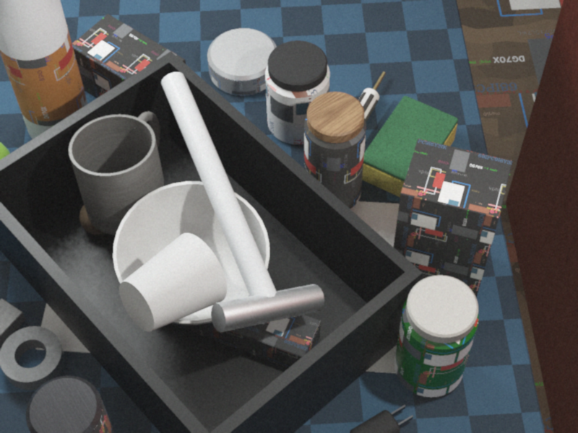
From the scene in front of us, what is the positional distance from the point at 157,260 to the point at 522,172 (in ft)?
3.282

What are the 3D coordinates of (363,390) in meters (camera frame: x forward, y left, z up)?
(1.033, -0.074, -0.174)

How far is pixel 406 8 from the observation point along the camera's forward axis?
132.9cm

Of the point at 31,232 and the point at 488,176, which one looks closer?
the point at 488,176

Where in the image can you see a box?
(450,211)

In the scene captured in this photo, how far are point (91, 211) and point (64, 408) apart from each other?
0.243 meters

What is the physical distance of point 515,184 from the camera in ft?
6.051

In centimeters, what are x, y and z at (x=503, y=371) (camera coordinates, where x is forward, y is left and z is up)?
(104.3, -21.6, -15.6)

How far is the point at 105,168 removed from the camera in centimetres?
111.3

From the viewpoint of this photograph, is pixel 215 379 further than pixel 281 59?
No

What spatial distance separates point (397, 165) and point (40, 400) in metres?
0.467

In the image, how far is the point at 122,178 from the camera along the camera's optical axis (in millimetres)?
1017

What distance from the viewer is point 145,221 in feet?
3.431

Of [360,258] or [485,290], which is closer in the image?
[360,258]

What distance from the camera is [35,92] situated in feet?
3.696

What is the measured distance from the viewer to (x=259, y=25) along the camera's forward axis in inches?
51.76

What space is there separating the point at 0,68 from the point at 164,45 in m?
0.204

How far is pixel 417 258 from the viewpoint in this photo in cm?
104.1
